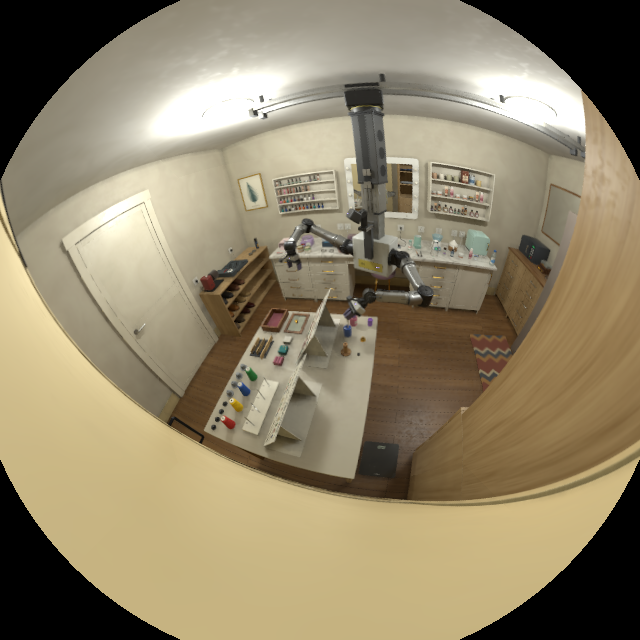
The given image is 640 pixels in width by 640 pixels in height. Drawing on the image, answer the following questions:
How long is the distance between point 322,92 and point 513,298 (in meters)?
3.132

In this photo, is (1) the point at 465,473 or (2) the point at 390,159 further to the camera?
(2) the point at 390,159

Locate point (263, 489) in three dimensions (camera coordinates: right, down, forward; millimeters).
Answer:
(-54, 163, 151)

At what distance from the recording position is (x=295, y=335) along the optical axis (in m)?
1.413

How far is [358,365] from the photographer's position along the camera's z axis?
1.168 m

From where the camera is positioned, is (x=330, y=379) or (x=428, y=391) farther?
(x=428, y=391)

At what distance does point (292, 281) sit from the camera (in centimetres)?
285.2

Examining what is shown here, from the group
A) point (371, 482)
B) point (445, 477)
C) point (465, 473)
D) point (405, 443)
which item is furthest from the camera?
point (405, 443)

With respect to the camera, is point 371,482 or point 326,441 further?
point 371,482

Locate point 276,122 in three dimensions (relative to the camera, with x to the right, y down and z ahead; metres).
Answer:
(-0.476, -2.161, 1.543)

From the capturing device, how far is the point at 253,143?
2.028 m

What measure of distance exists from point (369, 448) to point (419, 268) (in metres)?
1.974

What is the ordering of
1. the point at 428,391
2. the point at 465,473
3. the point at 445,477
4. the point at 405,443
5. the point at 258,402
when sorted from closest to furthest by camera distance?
the point at 465,473, the point at 445,477, the point at 258,402, the point at 405,443, the point at 428,391

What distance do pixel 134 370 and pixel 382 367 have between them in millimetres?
2567

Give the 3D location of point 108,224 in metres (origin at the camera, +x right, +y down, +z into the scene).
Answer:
(-1.840, -0.831, 1.018)

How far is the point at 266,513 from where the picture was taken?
2.42 inches

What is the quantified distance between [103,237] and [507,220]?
14.818 ft

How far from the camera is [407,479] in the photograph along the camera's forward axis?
1.231 m

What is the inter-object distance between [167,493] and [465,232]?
3.184 m

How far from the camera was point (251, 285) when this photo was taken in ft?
10.171

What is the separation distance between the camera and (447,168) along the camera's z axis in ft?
5.615

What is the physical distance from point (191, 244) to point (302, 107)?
1.940 metres

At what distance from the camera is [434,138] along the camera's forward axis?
151.6cm
